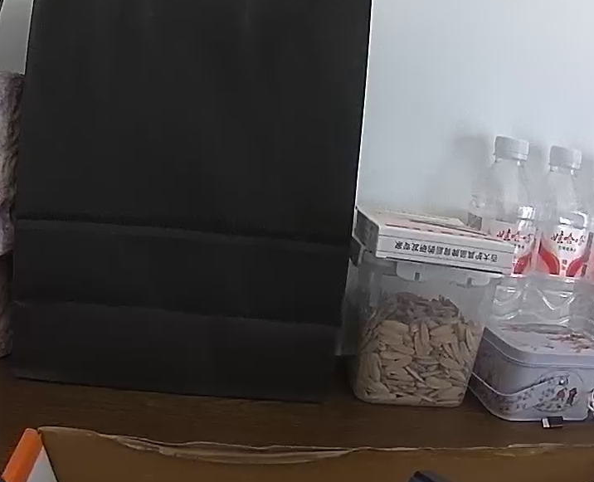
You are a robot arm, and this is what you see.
(1) How far is pixel (532, 383) from me, looking through this camera, in cm? Round it. Digits only.
Solution: 48
(2) Can you tell how far pixel (192, 171) is from the camera, in cm? Round it. Digits only.
Solution: 45
(3) How far back from the lens is pixel (284, 326), in cm? Round it. Digits only.
Solution: 47
(4) If I'm looking through this camera, how far away is pixel (243, 231), in cm? Round it. Digits only.
Solution: 45
(5) camera to pixel (138, 34) distance pls
(Unit: cm) Round it. Digits only.
Solution: 43
(6) So which is further, pixel (45, 473) or pixel (205, 261)?
Solution: pixel (205, 261)
